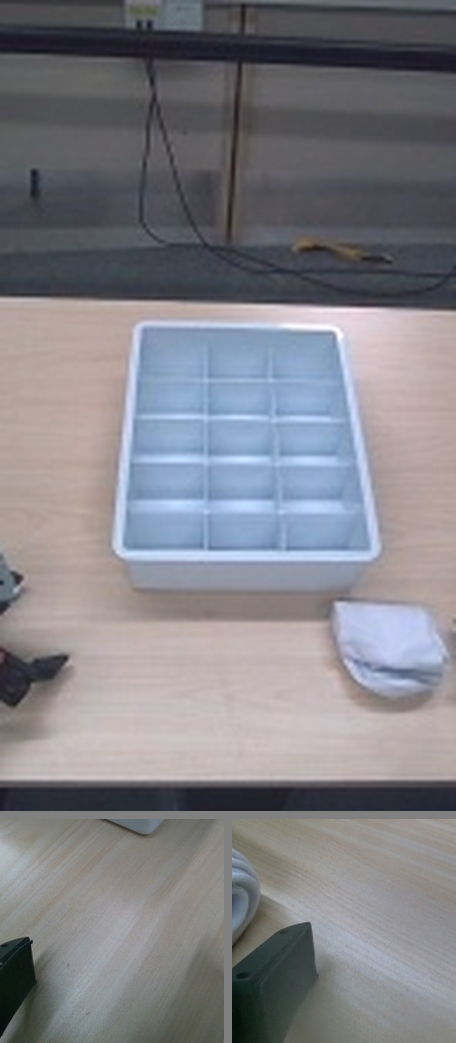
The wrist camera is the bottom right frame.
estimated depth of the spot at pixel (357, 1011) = 97 mm
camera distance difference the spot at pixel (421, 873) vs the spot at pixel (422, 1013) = 26 mm
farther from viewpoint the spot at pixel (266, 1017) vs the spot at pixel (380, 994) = The spot at pixel (380, 994)
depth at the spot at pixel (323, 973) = 106 mm
